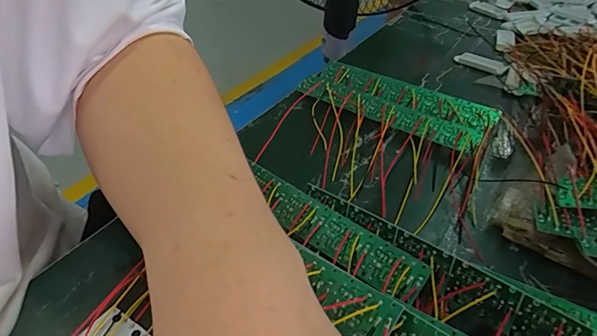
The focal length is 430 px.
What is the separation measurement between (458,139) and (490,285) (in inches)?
6.39

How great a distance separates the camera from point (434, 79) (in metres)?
0.46

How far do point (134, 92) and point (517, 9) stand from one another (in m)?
0.56

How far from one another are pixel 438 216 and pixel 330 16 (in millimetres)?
555

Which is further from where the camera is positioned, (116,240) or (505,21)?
(505,21)

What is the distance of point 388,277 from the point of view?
0.768 ft

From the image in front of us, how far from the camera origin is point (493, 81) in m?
0.44

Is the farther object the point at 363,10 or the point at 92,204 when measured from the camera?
the point at 363,10

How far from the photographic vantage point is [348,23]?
760 mm

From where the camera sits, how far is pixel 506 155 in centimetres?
35.3

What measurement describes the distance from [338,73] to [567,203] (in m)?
0.24

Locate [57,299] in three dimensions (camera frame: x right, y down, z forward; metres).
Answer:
(-0.138, 0.075, 0.243)

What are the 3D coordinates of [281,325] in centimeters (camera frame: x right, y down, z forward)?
(-0.6, 5.3, 14.4)

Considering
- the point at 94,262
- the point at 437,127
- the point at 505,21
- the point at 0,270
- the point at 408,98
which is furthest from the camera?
the point at 505,21

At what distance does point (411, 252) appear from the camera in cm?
23.9

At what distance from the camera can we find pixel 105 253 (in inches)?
10.49

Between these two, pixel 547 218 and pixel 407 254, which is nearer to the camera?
pixel 407 254

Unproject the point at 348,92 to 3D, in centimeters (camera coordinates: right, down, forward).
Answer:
(4.7, -7.1, 40.2)

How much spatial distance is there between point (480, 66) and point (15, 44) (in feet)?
1.41

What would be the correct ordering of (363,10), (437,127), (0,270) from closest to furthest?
1. (0,270)
2. (437,127)
3. (363,10)

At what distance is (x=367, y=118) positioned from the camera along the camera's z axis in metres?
0.38

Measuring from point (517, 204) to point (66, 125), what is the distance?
0.31 m

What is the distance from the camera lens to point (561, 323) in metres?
0.19
